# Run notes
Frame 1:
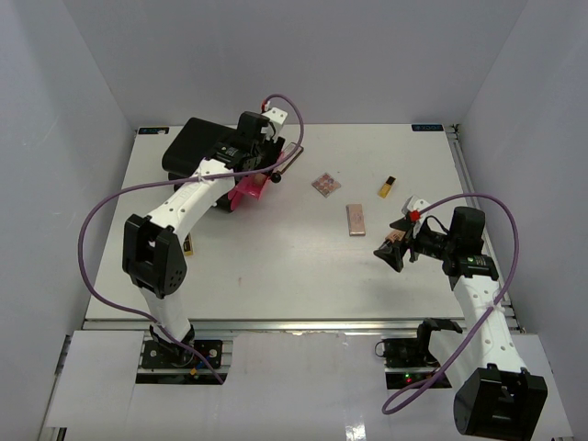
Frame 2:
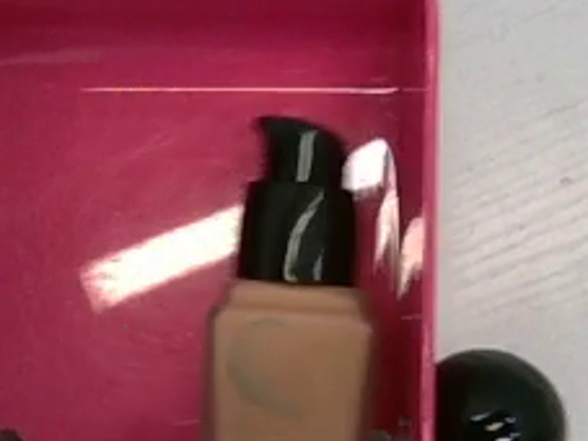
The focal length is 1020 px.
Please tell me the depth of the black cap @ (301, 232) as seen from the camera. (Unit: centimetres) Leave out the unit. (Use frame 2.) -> 18
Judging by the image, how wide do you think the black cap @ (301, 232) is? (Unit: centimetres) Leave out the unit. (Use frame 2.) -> 2
